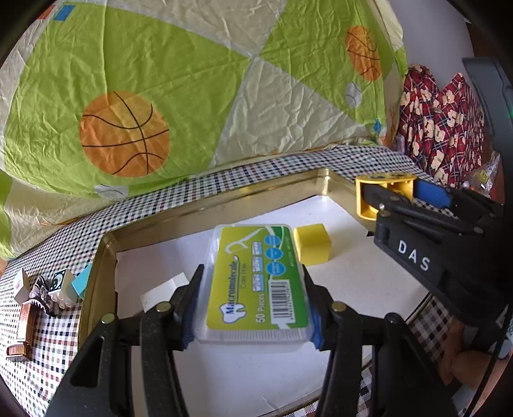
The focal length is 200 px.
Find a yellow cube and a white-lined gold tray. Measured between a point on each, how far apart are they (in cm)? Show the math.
Yellow cube: pixel (313, 244), depth ~ 16.0 cm
White-lined gold tray: pixel (192, 208), depth ~ 20.6 cm
Offset in the image plane ~ 12.0 cm
Depth offset = 20.6 - 16.0 = 4.6 cm
Total distance = sqrt(offset in the image plane**2 + depth offset**2) = sqrt(12.0**2 + 4.6**2) = 12.9 cm
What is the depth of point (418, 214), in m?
0.077
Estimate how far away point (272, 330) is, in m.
0.069
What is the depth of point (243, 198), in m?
0.222
